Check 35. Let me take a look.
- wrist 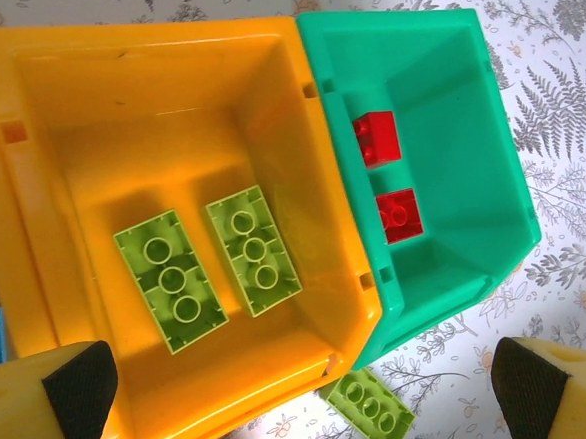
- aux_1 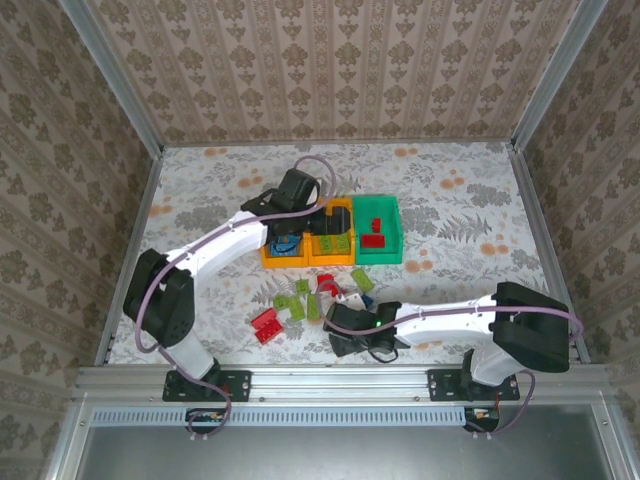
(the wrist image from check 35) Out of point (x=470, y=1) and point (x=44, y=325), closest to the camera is point (x=44, y=325).
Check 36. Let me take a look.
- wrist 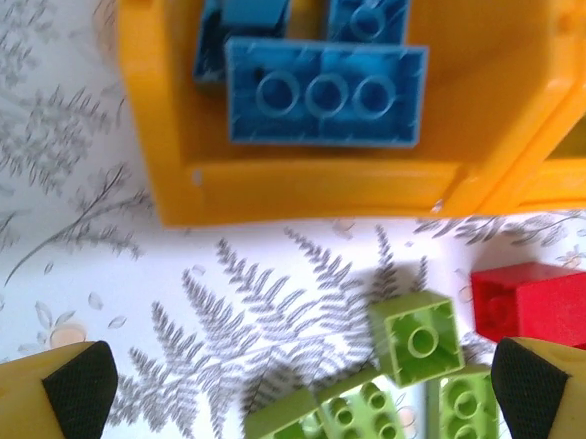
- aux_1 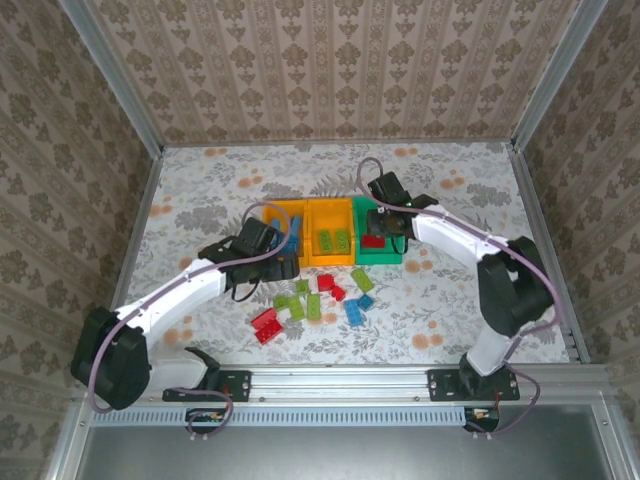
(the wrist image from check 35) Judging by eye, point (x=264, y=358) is 21 cm from the camera.
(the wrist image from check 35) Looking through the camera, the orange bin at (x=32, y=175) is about 12 cm away.
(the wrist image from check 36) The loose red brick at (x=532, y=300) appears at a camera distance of 16 cm.
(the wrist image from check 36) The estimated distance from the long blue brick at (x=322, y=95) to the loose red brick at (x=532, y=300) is 12 cm.
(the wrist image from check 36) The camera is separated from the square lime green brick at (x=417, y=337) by 17 cm.
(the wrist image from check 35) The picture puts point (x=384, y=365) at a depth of 26 cm.
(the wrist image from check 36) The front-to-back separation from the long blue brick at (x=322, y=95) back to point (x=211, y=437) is 4 cm.
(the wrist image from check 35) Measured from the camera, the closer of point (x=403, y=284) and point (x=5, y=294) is point (x=5, y=294).
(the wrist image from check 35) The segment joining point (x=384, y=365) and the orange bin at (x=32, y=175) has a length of 23 cm.
